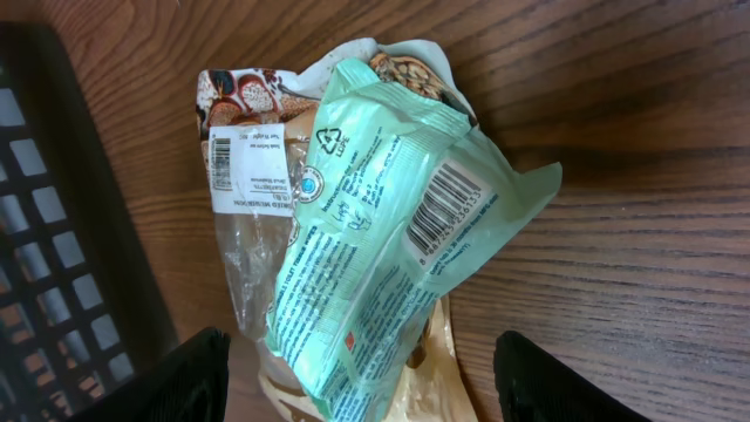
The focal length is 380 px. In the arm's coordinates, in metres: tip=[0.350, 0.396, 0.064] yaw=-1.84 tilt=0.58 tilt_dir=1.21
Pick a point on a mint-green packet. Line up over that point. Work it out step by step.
Mint-green packet: pixel (417, 201)
Spot straight below the gripper: (410, 306)
Error right in the image ≈ -0.006 m
Error up in the image ≈ 0.028 m
Image right, in the arm's axes = (cos(yaw), sin(yaw)) = (cos(-1.84), sin(-1.84)) = (-0.266, -0.964)
Image up, in the arm's axes = (-sin(yaw), cos(yaw)) = (0.964, -0.266)
Move = error right · image right + error up · image up = -0.006 · (-0.266, -0.964) + 0.028 · (0.964, -0.266) = (0.029, -0.002) m
New position = tip + move = (0.350, 0.396) + (0.029, -0.002) = (0.379, 0.394) m
Distance to move = √(0.029² + (-0.002)²) = 0.029 m
Lined up already (within 0.02 m)? 0.029 ≥ 0.02, so no
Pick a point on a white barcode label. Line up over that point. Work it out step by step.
White barcode label: pixel (457, 192)
Spot straight below the gripper: (410, 306)
Error right in the image ≈ 0.006 m
Error up in the image ≈ 0.033 m
Image right, in the arm's axes = (cos(yaw), sin(yaw)) = (cos(-1.84), sin(-1.84)) = (-0.266, -0.964)
Image up, in the arm's axes = (-sin(yaw), cos(yaw)) = (0.964, -0.266)
Move = error right · image right + error up · image up = 0.006 · (-0.266, -0.964) + 0.033 · (0.964, -0.266) = (0.030, -0.015) m
New position = tip + move = (0.350, 0.396) + (0.030, -0.015) = (0.380, 0.381) m
Distance to move = √(0.030² + (-0.015)²) = 0.034 m
Lined up already (within 0.02 m)? 0.034 ≥ 0.02, so no
